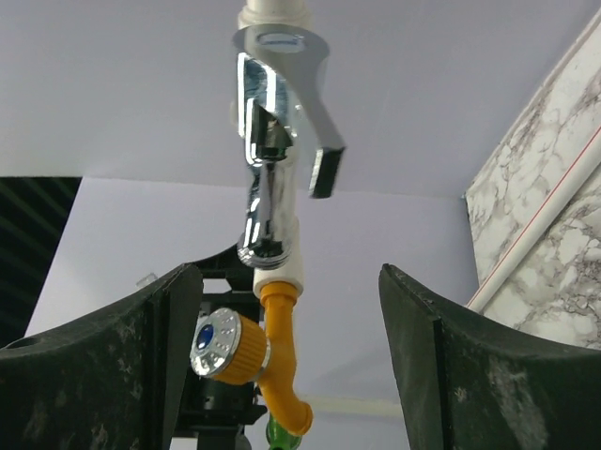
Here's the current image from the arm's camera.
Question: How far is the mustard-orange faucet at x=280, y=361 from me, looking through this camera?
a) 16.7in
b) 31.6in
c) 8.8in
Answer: c

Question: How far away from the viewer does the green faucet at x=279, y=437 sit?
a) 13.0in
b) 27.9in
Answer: a

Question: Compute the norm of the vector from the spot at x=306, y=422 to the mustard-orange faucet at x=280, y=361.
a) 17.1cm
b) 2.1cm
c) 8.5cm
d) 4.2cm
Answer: d

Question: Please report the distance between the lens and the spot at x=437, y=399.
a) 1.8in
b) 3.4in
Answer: b

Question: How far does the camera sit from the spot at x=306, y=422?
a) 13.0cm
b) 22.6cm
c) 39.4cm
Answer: b

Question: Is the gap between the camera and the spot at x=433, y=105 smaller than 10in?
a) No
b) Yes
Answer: a

